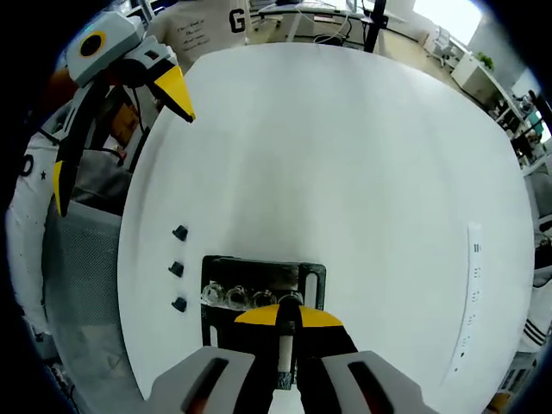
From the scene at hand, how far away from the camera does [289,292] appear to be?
0.474 ft

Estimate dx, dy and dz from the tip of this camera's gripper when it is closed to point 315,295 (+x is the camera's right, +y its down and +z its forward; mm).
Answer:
(29, 21, 58)

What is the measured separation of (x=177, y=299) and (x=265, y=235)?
13.9cm

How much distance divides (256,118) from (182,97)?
0.561 feet

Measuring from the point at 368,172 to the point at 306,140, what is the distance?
92 millimetres

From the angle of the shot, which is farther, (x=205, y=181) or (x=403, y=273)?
(x=205, y=181)

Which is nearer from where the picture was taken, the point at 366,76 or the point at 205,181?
the point at 205,181

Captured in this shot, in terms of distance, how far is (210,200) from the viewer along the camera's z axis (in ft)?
0.703

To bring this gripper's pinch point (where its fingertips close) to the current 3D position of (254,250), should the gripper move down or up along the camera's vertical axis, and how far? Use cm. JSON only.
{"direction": "up", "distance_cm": 2.6}

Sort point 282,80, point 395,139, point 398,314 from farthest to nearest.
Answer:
point 282,80 → point 395,139 → point 398,314

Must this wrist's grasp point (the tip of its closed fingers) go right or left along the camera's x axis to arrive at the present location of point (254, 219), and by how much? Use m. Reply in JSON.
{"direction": "left", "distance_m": 0.037}

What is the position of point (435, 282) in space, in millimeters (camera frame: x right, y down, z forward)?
(205, 87, 175)

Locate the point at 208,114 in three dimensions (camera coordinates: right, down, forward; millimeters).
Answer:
(-126, -173, 249)

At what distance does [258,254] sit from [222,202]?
78mm

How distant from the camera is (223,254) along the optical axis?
199mm

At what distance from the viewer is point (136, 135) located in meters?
0.937

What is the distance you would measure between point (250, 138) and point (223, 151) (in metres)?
0.041

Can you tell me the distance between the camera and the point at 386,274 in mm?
184

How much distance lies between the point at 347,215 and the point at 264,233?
9.7cm

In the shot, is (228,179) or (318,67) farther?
(318,67)

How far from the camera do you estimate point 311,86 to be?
9.90 inches

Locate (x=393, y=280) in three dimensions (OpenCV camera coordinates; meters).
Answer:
(0.131, 0.074, 0.181)

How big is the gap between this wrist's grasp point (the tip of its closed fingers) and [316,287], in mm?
68

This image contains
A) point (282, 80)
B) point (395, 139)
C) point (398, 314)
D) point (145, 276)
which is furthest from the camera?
point (282, 80)

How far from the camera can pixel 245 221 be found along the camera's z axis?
20.6 centimetres

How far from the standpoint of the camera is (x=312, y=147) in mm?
223

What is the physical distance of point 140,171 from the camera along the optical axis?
235mm
